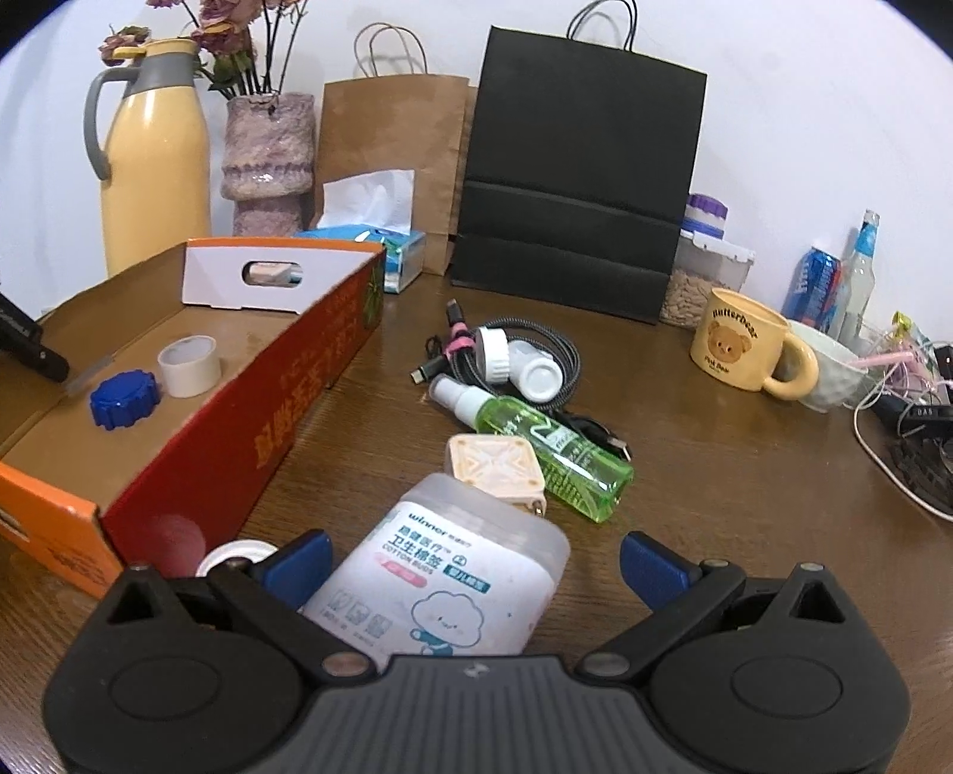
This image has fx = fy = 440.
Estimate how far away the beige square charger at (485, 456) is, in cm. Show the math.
Real size: about 4.8 cm
Edge pixels: (448, 440), (545, 483)
Size in pixels = sqrt((545 - 448)^2 + (483 - 440)^2) = 106 px
Depth = focal length * real size / size in pixels = 440 * 4.8 / 106 = 19.9 cm
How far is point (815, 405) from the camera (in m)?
0.381
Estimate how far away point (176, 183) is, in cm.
33.2
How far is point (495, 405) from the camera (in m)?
0.244
